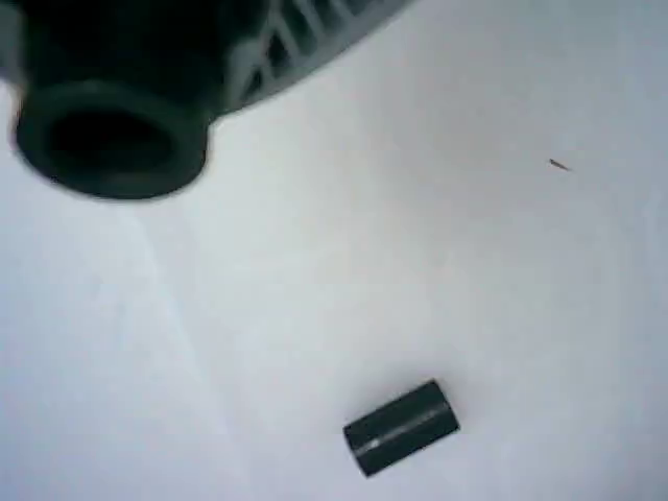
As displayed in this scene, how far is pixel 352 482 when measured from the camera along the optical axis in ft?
0.825

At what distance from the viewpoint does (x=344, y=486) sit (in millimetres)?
251

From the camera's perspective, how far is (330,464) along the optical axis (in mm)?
255

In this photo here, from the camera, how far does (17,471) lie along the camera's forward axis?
0.860ft

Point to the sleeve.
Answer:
(403, 427)

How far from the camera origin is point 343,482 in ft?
0.826

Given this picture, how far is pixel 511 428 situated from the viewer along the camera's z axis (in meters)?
0.252

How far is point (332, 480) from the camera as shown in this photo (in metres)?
0.253

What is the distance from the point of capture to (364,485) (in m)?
0.250
